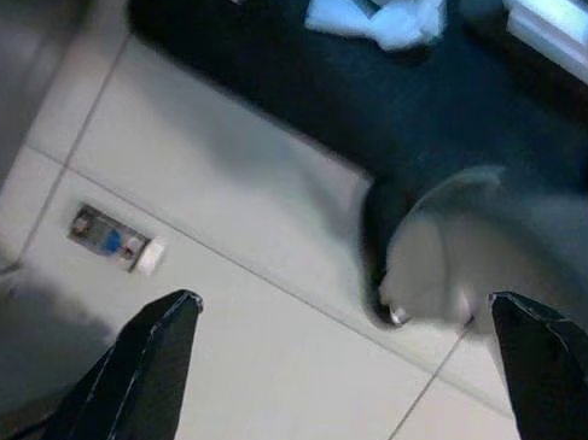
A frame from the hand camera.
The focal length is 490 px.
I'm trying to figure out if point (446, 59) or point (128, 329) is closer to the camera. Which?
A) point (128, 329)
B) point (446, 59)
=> A) point (128, 329)
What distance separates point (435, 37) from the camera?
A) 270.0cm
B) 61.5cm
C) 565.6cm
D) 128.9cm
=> B) 61.5cm
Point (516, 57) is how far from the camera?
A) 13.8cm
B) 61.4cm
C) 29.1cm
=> B) 61.4cm
